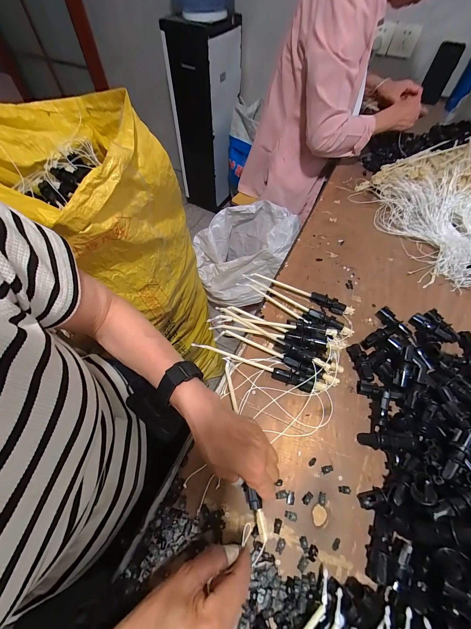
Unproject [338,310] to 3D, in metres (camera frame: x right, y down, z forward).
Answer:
(0.194, -0.007, 0.484)

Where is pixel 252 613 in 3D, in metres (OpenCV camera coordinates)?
(0.018, 0.328, 0.283)

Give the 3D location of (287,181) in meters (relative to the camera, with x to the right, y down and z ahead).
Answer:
(0.169, -0.433, 0.838)

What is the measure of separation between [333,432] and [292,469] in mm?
85

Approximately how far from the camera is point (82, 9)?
109.4cm

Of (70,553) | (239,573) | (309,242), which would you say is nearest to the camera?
(239,573)

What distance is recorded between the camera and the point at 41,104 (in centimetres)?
52.2

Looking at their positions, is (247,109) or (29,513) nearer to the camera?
(29,513)

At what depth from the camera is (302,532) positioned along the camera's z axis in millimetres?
326

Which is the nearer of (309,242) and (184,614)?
(184,614)

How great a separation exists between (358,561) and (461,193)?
2.369 feet

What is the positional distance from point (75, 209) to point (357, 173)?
2.465 feet

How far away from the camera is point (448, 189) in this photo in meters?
0.58

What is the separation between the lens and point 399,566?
296 mm

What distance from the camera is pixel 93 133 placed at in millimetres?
549

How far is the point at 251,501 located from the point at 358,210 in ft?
2.21

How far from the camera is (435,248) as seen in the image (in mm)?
572

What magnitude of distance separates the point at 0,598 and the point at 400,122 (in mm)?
1067

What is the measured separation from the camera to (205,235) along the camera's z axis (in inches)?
35.98

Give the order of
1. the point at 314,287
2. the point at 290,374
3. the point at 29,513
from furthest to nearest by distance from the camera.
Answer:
the point at 314,287
the point at 290,374
the point at 29,513

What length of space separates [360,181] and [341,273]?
33.9 cm

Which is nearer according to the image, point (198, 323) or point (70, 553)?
point (70, 553)

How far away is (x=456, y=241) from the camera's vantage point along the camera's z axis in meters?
0.56
